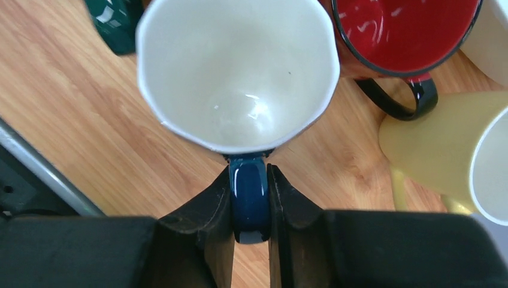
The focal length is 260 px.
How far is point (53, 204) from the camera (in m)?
0.208
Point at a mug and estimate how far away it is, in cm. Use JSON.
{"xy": [443, 149], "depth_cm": 16.2}
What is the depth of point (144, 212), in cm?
22.6
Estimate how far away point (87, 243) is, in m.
0.032
